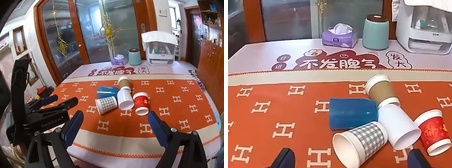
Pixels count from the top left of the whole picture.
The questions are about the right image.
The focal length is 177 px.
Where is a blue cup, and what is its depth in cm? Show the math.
Position in the image: (352, 113)
Edges: (329, 114), (377, 114)
Apparent size = 377 - 329 = 48 px
Actual size ≈ 10.0 cm
Depth = focal length × actual size / apparent size = 177 × 10.0 / 48 = 36.9 cm
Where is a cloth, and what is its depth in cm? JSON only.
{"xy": [247, 122], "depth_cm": 38.9}
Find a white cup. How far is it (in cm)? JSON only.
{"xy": [400, 126], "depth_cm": 33.0}
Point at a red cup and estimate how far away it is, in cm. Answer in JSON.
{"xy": [433, 132], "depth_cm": 32.3}
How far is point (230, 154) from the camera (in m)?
0.31
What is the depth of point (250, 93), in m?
0.47
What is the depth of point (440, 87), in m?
0.54
